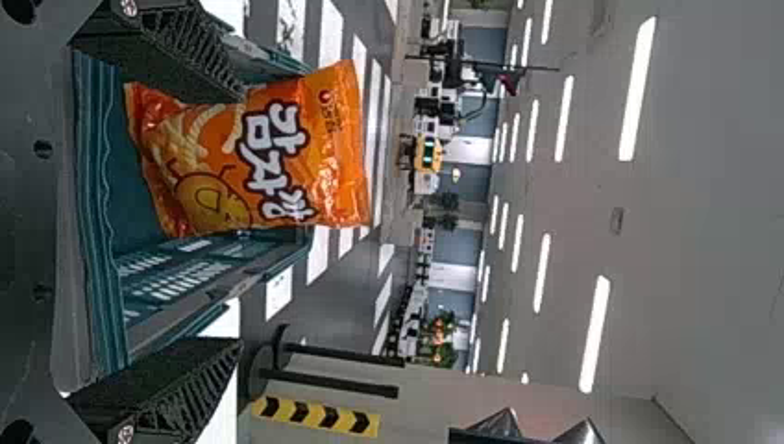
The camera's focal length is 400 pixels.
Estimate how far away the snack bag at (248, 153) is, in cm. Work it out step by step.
Physical span: about 21.6 cm
Edge pixels: (143, 165), (360, 142)
Span in the image = sqrt((360 - 143)^2 + (165 - 142)^2) = 218 px
Distance = focal length * physical span / span in the image = 400 * 21.6 / 218 = 39.6 cm
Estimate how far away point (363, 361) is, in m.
2.719
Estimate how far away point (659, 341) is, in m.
2.884
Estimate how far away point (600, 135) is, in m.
4.485
